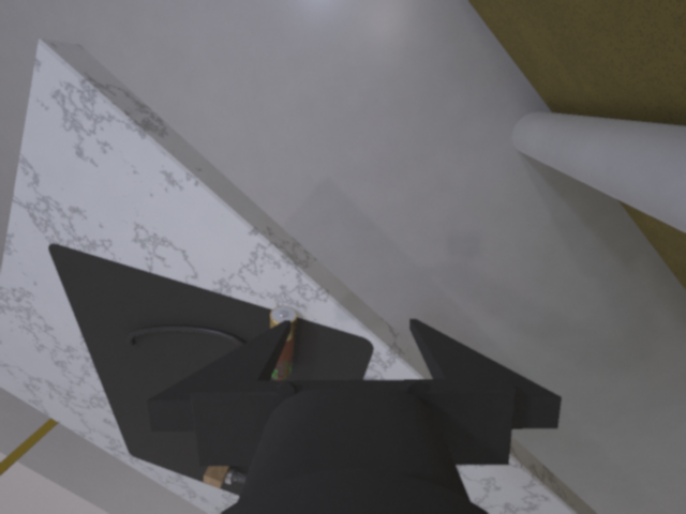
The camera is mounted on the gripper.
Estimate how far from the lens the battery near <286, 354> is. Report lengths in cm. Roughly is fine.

24

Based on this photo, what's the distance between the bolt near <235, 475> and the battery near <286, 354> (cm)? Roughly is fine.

29

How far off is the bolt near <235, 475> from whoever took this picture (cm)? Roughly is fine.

40

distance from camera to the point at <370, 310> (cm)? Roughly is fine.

25

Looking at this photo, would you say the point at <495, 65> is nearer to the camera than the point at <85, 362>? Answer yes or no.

No.

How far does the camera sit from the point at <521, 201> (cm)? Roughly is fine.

75

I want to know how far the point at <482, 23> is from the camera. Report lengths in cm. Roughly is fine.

60

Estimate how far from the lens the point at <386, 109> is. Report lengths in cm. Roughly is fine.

72

